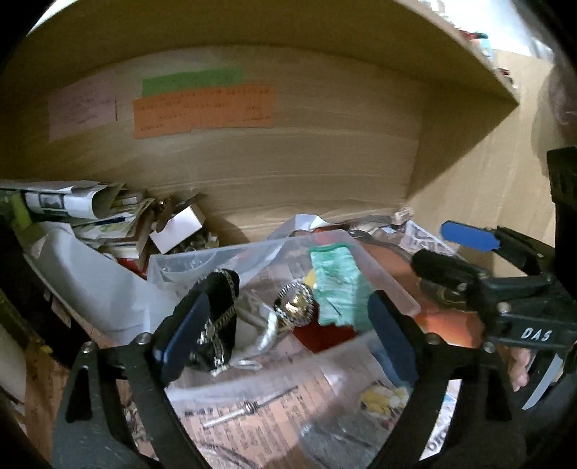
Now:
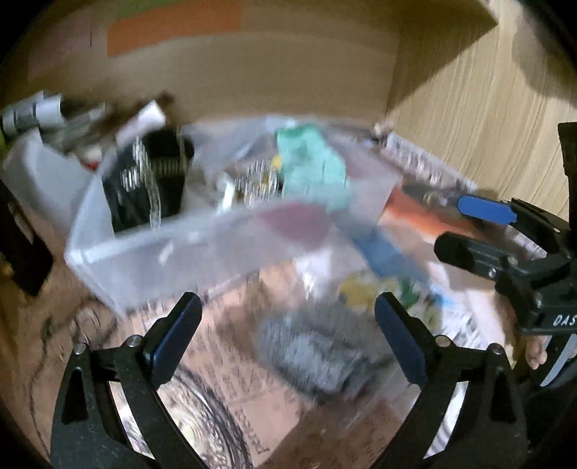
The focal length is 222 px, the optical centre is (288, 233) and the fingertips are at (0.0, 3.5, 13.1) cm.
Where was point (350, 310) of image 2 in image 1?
[369, 415]
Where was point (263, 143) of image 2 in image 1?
[293, 243]
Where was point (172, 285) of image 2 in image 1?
[225, 398]
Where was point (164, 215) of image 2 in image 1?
[225, 357]
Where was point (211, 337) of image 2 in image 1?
[261, 435]
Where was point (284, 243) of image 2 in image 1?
[318, 360]
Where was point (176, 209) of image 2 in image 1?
[232, 344]
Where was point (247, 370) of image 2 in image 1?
[292, 459]
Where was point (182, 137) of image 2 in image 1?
[230, 274]
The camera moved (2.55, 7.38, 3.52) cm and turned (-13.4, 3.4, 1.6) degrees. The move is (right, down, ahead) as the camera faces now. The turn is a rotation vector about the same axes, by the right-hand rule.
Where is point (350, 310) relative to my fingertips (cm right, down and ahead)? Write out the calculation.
Same point in image 1: (369, 415)
Lens distortion: too large to triangulate
Depth by eye: about 14.6 cm
Right of the camera: about 4.4 cm
Down from the camera: about 5.4 cm
Offset = (right, down, depth) - fingertips = (4.4, 5.4, 14.6) - (0.0, 3.5, 13.1) = (4.4, 1.9, 1.5) cm
If I closed now, would that point be between the fingertips? no
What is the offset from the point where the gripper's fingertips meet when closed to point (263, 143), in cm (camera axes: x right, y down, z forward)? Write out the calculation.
Same point in image 1: (293, 243)
Lens distortion: too large to triangulate
Depth by eye: about 32.4 cm
Right of the camera: about -3.9 cm
Down from the camera: about -13.9 cm
Offset = (right, down, depth) - fingertips = (-3.9, -13.9, 32.4) - (0.0, 3.5, 13.1) = (-3.9, -17.4, 19.3) cm
If I closed now, would that point be between the fingertips? no
